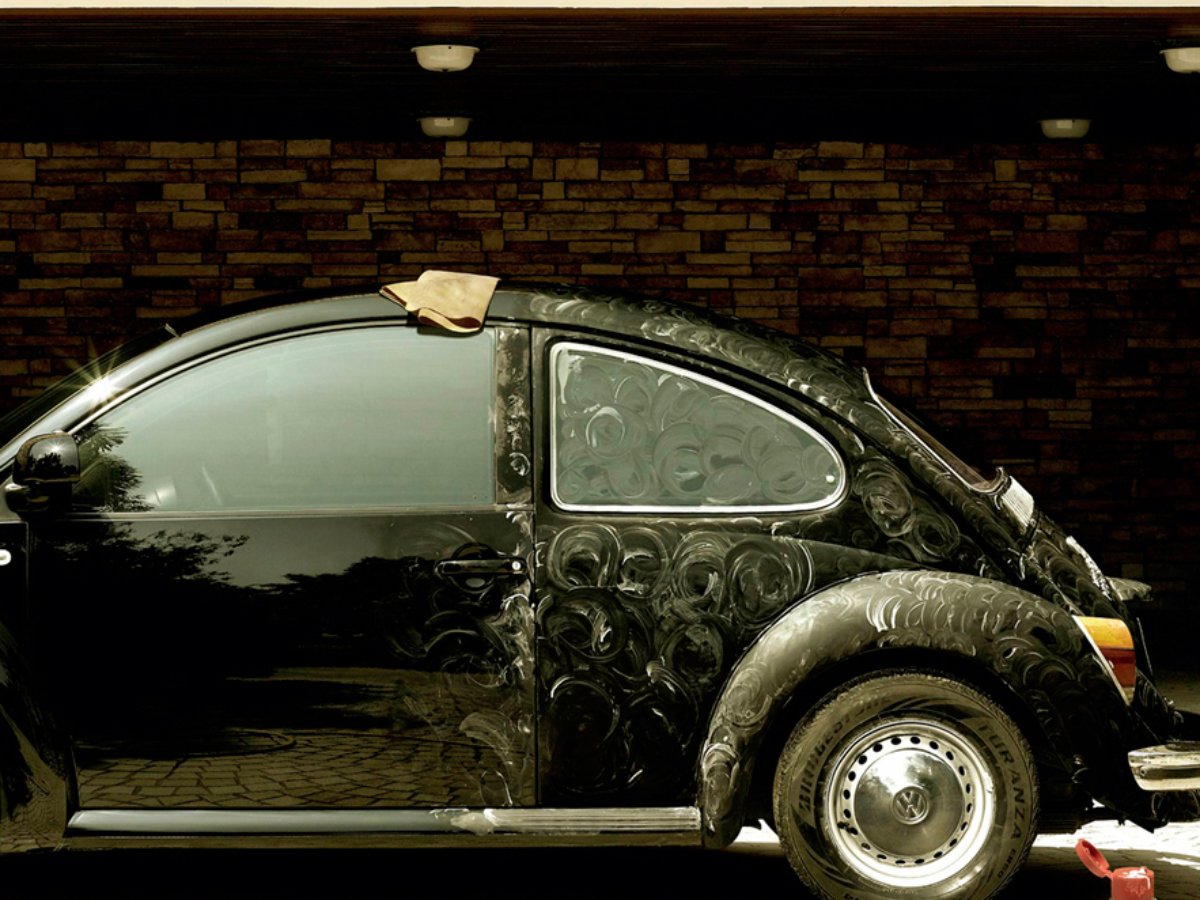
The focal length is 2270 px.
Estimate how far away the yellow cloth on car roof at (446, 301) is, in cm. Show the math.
Edges: (380, 288), (490, 302)
True size ≈ 32.6 cm
Apparent size = sqrt((490 - 380)^2 + (302 - 288)^2) = 111 px
Depth = focal length * true size / apparent size = 2270 * 32.6 / 111 = 666.7 cm
